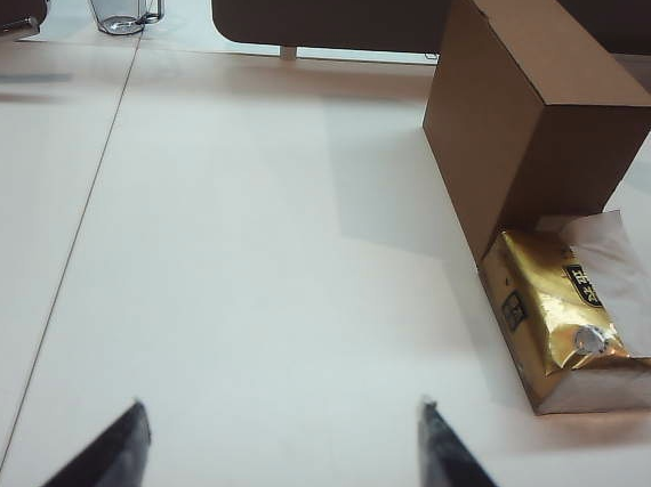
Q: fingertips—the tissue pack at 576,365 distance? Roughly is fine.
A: Estimated at 12in.
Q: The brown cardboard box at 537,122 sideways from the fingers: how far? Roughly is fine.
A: Around 6in to the right.
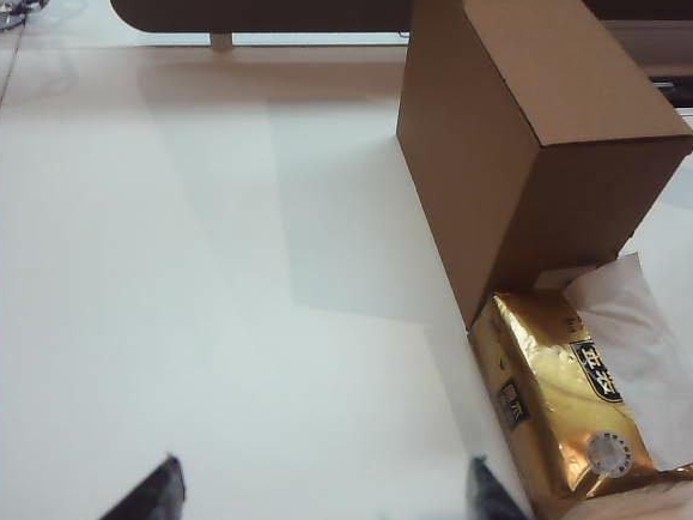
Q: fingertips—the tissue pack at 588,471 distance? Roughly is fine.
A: Estimated at 9in.
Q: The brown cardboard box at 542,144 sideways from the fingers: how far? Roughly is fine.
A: Around 4in to the right.
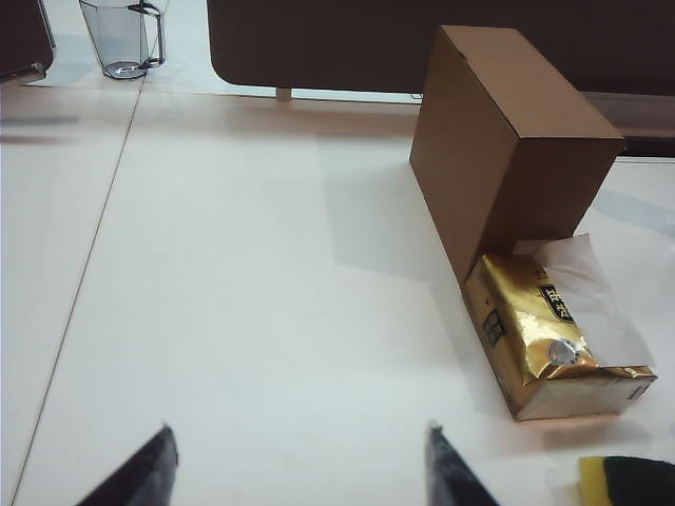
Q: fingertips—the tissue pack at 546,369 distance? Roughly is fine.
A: Estimated at 12in.
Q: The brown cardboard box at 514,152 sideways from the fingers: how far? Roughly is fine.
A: Around 5in to the right.
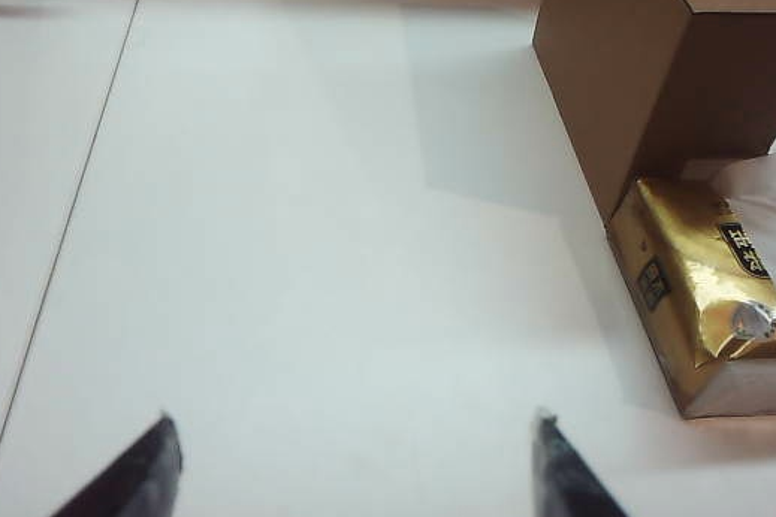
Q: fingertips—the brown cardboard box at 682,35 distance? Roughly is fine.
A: Estimated at 13in.
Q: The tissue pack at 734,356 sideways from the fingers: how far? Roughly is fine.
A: Around 7in to the right.
